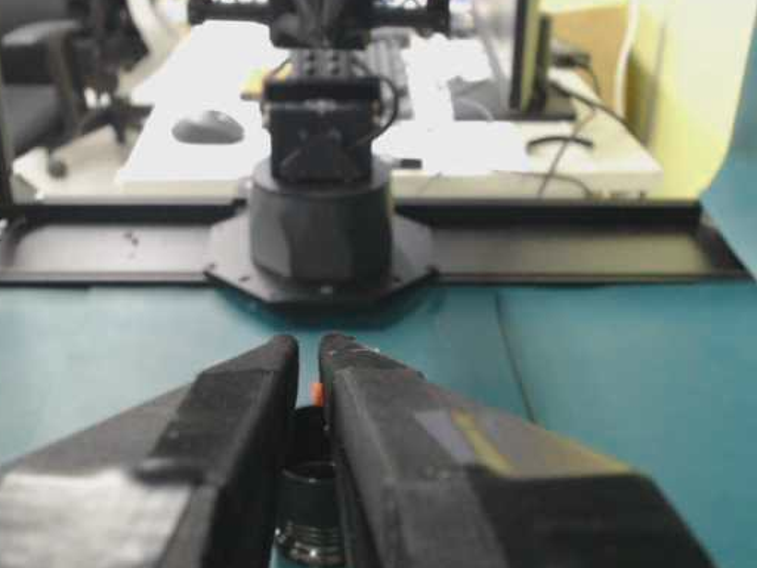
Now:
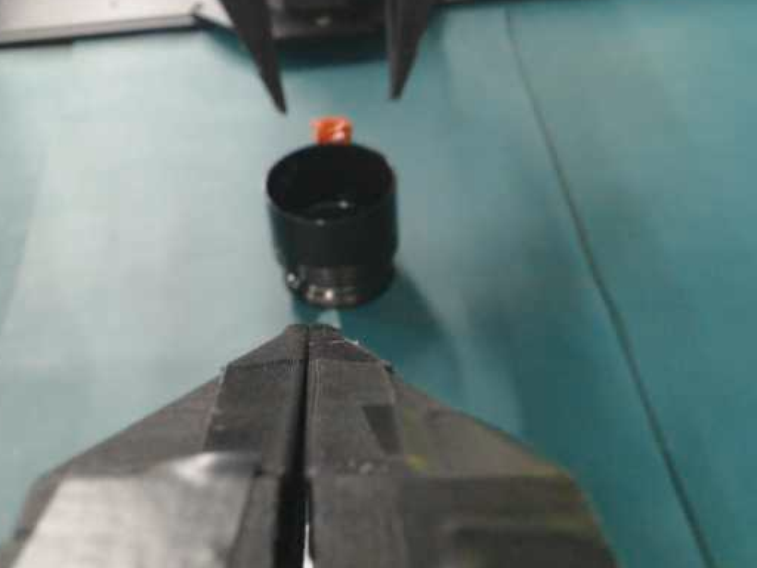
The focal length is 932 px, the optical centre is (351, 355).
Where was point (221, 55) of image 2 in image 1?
[228, 312]
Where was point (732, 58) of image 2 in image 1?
[705, 355]
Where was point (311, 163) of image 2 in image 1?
[308, 423]
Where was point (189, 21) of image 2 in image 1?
[201, 278]
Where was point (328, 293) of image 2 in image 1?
[313, 552]
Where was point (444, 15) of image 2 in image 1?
[439, 294]
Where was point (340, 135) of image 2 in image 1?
hidden
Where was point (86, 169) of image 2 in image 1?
[87, 407]
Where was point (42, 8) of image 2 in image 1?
[64, 253]
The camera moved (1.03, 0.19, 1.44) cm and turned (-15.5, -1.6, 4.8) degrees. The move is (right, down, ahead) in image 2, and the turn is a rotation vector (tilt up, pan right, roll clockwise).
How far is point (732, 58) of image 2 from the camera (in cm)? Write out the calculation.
In image 1: (705, 355)
Lens distortion: small
Without the rotation = (705, 355) rotated by (15.5, 1.6, -4.8) degrees = (739, 62)
Parallax in x = 739 − 732 = 7 px, too small to triangulate
Estimated depth ≈ 68.1 cm
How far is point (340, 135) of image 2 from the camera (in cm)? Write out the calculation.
In image 1: hidden, so can't triangulate
Estimated depth ≈ 58.2 cm
